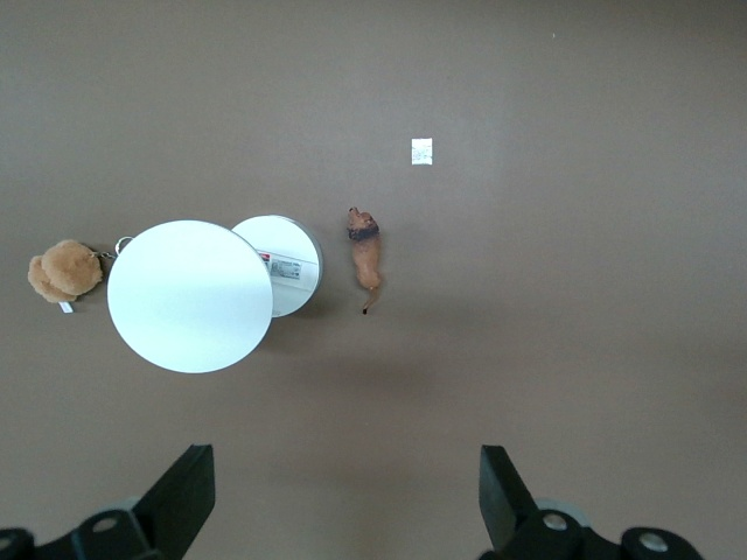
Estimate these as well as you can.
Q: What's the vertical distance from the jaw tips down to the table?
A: 39.6 cm.
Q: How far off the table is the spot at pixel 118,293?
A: 22.8 cm.
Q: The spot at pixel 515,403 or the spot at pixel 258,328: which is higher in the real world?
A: The spot at pixel 258,328.
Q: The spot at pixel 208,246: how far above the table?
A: 22.2 cm.
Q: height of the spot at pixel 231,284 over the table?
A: 21.8 cm.
